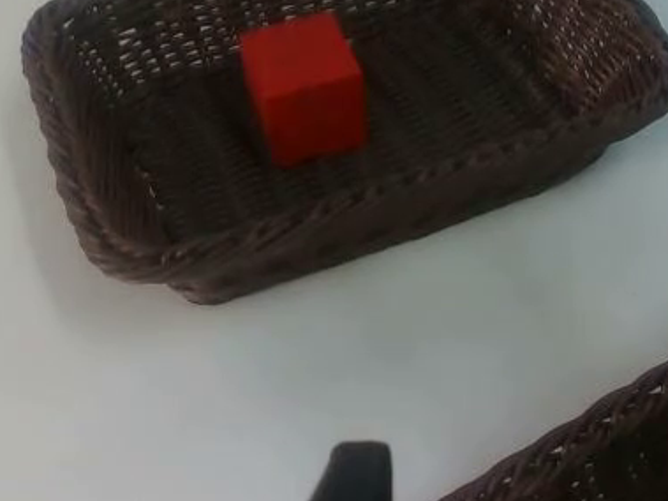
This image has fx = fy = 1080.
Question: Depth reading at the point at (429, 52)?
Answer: 593 mm or so.

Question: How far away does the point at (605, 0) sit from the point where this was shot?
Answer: It's about 541 mm away.

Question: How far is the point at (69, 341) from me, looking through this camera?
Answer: The point at (69, 341) sits about 513 mm away.

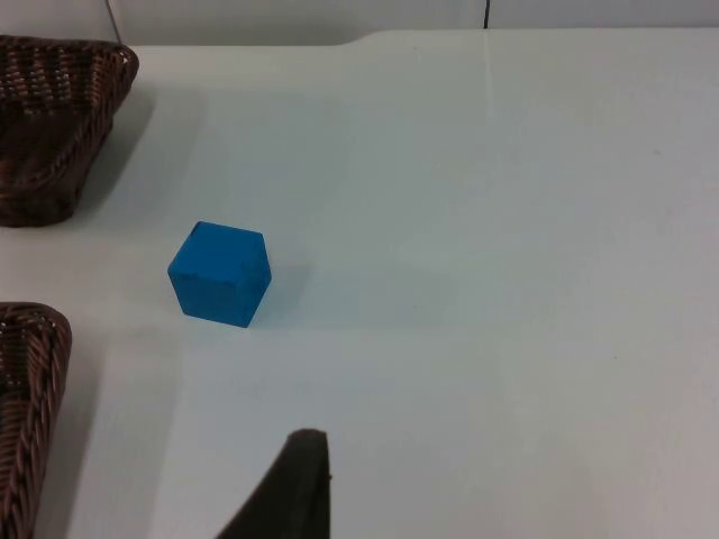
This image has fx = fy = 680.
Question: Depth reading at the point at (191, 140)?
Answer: 619 mm or so.

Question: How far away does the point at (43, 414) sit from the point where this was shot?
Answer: It's about 370 mm away.

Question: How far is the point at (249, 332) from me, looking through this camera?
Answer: The point at (249, 332) sits about 477 mm away.

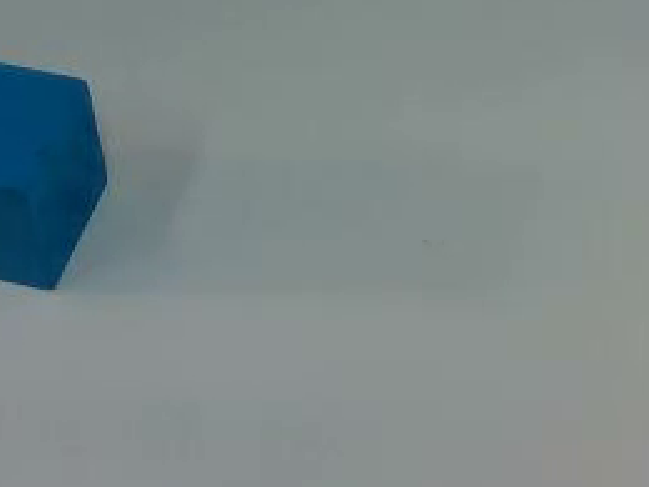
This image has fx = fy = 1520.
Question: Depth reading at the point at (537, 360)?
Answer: 457 mm or so.

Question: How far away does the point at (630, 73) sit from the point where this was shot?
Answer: It's about 530 mm away.

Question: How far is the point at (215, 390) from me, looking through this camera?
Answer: The point at (215, 390) sits about 454 mm away.

